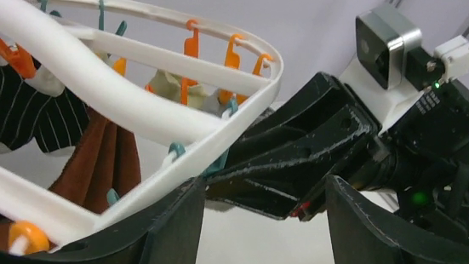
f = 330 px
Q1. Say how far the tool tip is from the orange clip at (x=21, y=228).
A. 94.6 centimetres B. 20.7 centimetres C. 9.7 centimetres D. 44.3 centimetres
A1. C

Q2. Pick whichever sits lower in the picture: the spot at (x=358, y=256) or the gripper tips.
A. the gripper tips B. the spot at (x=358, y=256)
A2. B

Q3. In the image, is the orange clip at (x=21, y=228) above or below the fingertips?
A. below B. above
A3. A

